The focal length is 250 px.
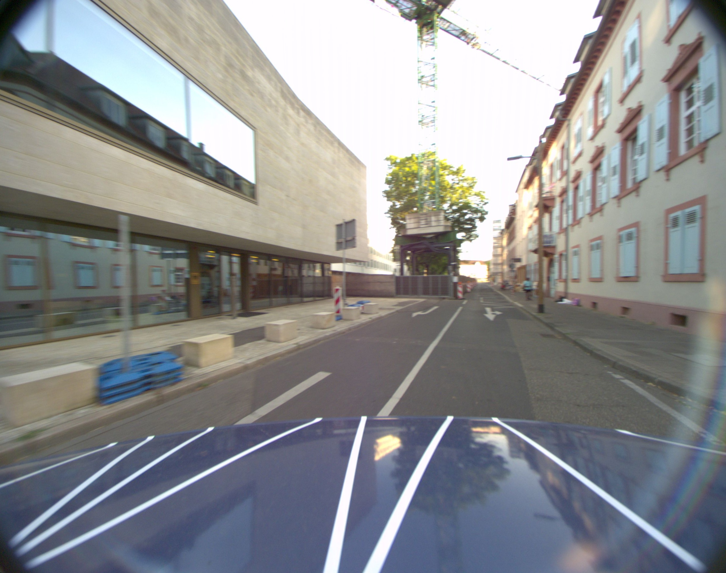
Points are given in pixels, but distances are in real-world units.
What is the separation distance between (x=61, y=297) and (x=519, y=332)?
26281 millimetres

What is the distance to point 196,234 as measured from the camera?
24.4ft

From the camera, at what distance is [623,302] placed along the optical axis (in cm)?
917

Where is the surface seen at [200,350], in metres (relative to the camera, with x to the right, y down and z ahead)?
(-2.95, 1.10, 4.60)

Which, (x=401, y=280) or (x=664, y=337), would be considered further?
(x=401, y=280)

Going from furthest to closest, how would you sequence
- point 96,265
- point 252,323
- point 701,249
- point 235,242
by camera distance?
point 96,265 → point 252,323 → point 235,242 → point 701,249

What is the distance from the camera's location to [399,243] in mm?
27541

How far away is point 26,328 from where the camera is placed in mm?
10492

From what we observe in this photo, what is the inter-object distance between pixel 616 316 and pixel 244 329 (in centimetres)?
1355

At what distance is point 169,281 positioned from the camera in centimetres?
2425

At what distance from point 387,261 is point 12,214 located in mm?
72228

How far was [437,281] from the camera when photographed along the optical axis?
21.4 m

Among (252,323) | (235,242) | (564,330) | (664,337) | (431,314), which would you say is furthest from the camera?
(431,314)

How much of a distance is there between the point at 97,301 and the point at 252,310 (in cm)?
1384

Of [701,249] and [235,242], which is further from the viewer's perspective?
[235,242]

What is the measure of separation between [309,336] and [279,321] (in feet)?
9.67

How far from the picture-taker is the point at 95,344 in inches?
255

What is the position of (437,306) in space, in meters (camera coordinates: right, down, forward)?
(4.69, 1.08, 16.31)

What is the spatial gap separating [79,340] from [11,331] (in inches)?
184

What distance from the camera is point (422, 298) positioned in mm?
21975

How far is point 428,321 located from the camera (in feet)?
35.0

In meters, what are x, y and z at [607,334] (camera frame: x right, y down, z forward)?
(6.78, 1.25, 7.10)

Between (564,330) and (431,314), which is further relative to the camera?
(431,314)
